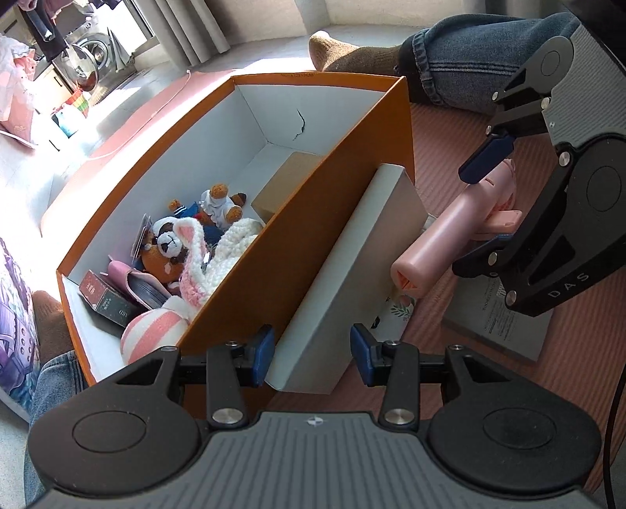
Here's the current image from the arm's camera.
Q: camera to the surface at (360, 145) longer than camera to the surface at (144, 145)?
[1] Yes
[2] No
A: 2
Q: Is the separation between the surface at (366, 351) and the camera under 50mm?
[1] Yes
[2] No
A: 2
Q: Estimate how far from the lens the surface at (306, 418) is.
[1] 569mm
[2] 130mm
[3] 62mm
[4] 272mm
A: 3
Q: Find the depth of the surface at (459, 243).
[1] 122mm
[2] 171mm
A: 2
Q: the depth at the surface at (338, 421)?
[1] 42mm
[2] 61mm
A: 2
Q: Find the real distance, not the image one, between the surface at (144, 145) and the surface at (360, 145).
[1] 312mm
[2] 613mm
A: 2
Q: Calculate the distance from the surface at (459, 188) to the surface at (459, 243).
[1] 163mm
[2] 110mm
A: 2
